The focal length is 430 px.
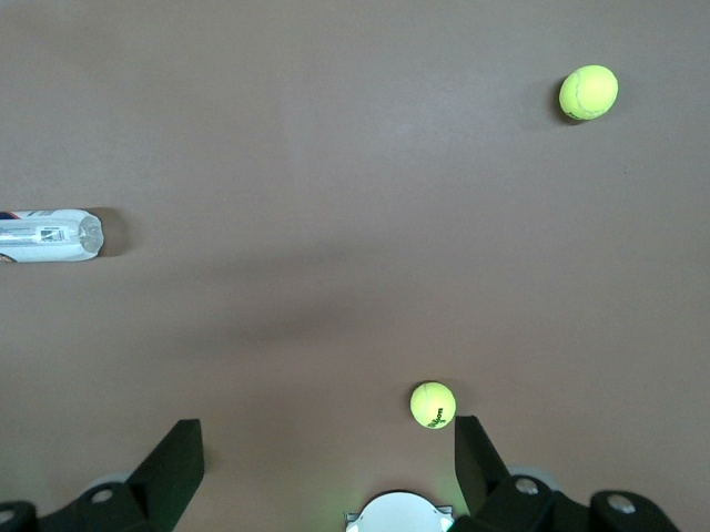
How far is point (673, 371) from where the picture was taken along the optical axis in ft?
2.179

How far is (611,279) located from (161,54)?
2.380 ft

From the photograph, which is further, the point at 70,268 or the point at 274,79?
the point at 70,268

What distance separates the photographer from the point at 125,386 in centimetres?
71.1

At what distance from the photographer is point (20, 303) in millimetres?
684

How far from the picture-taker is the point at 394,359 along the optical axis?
26.77 inches

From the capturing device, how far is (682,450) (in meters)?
0.694

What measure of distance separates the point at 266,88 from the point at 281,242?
0.218m

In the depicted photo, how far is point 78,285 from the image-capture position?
674 mm

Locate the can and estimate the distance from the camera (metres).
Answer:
(50, 236), 0.583 metres

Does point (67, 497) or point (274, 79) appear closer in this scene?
point (274, 79)

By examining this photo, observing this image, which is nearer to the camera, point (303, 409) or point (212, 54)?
point (212, 54)

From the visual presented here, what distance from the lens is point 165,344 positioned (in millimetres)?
690

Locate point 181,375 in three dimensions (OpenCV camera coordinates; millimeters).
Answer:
(-290, 177, 702)

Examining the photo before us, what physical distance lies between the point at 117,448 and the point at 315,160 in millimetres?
602

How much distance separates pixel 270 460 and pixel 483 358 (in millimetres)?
399

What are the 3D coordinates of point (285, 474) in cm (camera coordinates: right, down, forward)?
(-12.4, 35.8, 73.7)

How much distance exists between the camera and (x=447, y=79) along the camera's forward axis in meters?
0.583
